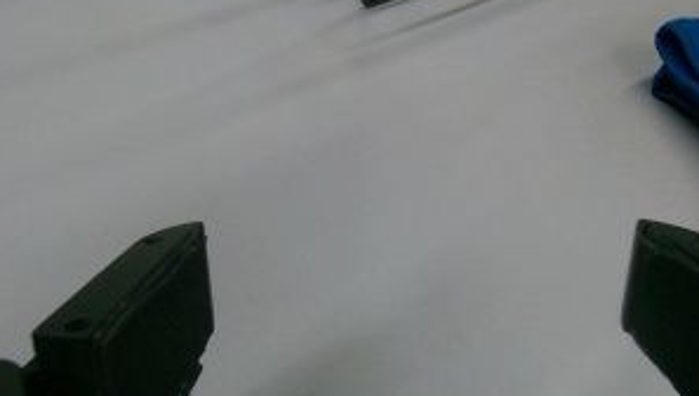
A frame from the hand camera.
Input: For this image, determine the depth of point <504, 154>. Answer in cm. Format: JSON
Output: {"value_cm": 19.4}
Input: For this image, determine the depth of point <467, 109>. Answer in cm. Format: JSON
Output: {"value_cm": 20.9}
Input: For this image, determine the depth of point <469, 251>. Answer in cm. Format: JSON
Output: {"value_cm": 16.4}
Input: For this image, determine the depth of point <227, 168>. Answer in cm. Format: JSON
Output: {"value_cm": 18.0}
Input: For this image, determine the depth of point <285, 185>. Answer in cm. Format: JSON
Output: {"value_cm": 17.7}
